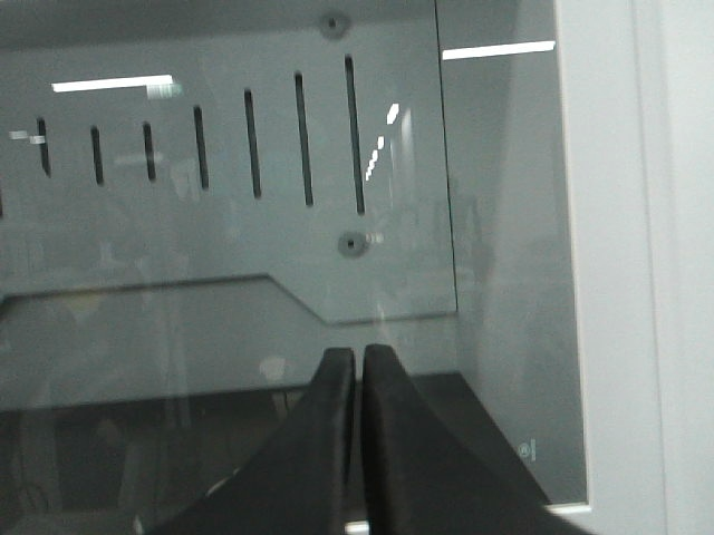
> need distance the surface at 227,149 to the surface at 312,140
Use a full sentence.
As the crow flies, the surface at 227,149 to the surface at 312,140 is 7.6 in.
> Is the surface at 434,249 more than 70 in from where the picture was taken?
no
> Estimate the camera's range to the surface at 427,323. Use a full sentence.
The range from the camera to the surface at 427,323 is 37.9 in.
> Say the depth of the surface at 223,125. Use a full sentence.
The distance between the lens and the surface at 223,125 is 37.0 in.
